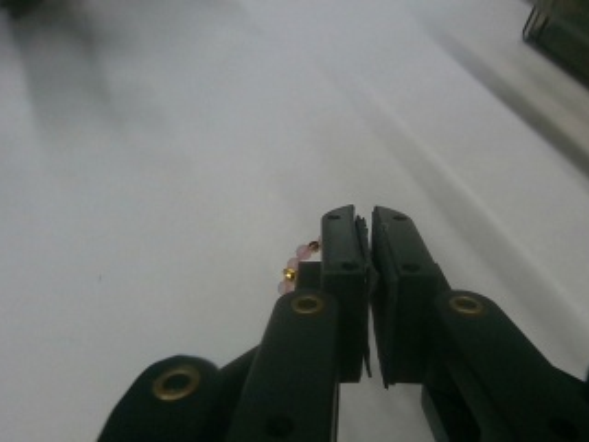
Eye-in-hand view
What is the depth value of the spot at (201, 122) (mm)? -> 211 millimeters, roughly.
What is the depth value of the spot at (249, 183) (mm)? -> 189 millimeters, roughly.
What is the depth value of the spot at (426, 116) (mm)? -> 200 millimeters, roughly.
